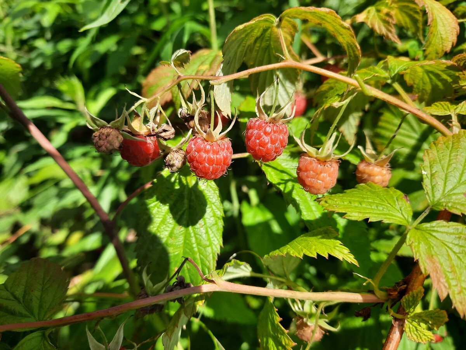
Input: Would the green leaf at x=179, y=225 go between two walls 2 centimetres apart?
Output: No.
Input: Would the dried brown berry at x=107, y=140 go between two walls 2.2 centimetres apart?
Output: Yes.
